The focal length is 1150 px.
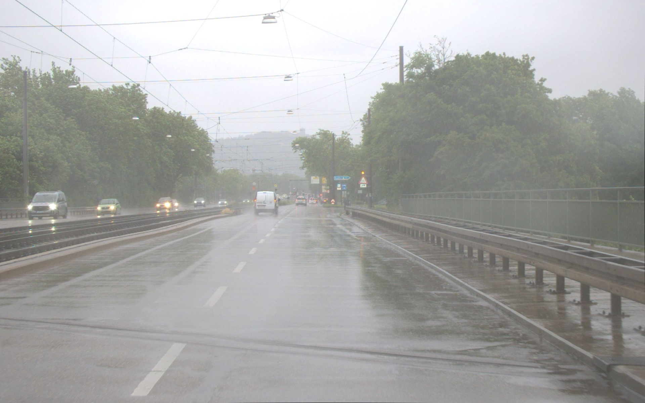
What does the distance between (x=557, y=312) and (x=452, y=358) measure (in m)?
3.24

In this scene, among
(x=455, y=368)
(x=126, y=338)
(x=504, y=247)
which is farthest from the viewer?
(x=504, y=247)

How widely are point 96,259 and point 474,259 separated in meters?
7.91

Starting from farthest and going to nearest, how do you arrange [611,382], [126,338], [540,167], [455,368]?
1. [540,167]
2. [126,338]
3. [455,368]
4. [611,382]

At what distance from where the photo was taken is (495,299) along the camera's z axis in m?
15.1

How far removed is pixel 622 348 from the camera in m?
10.3

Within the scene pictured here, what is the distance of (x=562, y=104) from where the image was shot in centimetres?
7162

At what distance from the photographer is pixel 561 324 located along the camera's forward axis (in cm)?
1223

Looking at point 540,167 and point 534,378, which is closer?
point 534,378

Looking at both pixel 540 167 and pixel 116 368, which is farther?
pixel 540 167

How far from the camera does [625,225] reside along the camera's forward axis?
24562 millimetres

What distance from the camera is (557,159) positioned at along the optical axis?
7002cm

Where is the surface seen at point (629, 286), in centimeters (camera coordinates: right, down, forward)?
(295, 84, 1097)

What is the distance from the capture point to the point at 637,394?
8442mm

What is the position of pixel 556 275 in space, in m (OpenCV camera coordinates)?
(2.87, 0.95, 14.02)

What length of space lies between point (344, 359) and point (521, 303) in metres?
4.44

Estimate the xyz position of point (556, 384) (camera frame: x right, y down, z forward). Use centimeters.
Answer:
(179, 141, 875)

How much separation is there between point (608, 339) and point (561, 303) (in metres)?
3.25

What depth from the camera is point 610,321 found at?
12279mm

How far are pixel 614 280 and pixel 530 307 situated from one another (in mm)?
2513

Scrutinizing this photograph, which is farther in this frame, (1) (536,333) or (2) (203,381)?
(1) (536,333)

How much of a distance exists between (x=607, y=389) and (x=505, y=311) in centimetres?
538

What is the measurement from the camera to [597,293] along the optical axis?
13.5 meters
